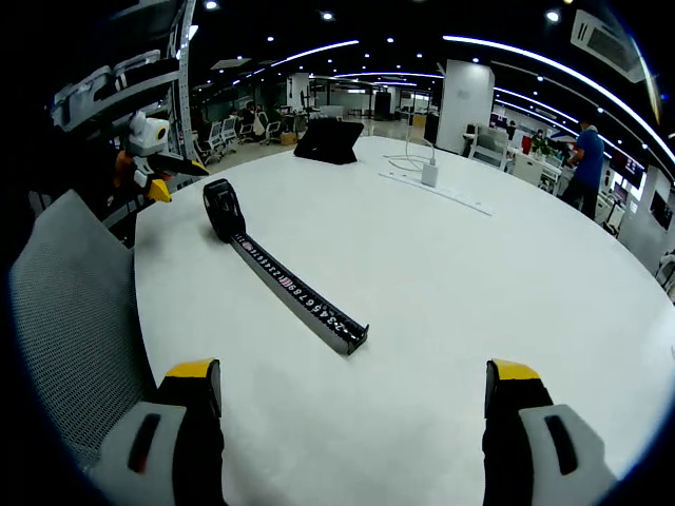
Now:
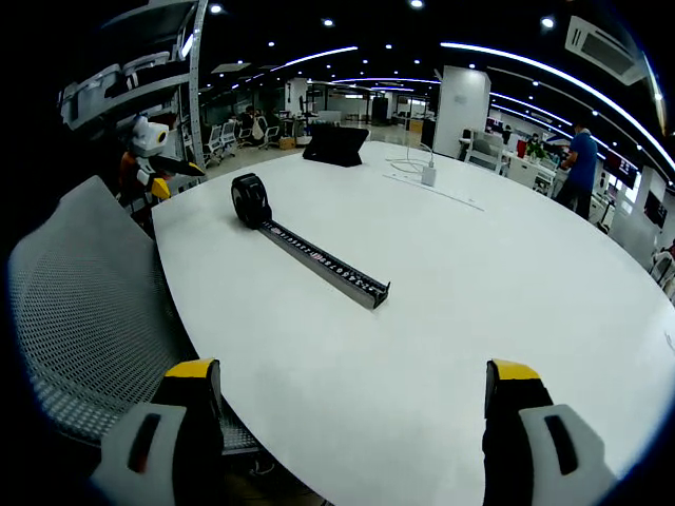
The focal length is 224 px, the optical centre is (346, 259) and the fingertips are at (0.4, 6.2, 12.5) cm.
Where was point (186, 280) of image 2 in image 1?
[155, 297]
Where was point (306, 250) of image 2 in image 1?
[276, 271]
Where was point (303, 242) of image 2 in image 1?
[273, 263]
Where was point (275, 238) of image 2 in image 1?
[245, 255]
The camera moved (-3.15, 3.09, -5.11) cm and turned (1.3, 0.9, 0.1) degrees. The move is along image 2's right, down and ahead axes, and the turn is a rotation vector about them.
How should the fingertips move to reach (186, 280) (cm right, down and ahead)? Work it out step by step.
Match in image 1: (155, 297)
Lens distortion: too large to triangulate
Depth ≈ 25.7 cm
Right of the camera ≈ -22.6 cm
Down from the camera ≈ 3.0 cm
From the fingertips = (right, down, depth) − fingertips = (-22.6, 3.0, 25.7) − (0.4, 6.2, 12.5) = (-23.0, -3.2, 13.2) cm
Would closing now pinch that exact spot? no
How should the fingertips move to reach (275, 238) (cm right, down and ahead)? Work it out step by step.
Match in image 1: (245, 255)
Lens distortion: too large to triangulate
Depth ≈ 32.7 cm
Right of the camera ≈ -10.7 cm
Down from the camera ≈ -3.1 cm
From the fingertips = (right, down, depth) − fingertips = (-10.7, -3.1, 32.7) − (0.4, 6.2, 12.5) = (-11.1, -9.3, 20.2) cm
Would closing now pinch that exact spot? no
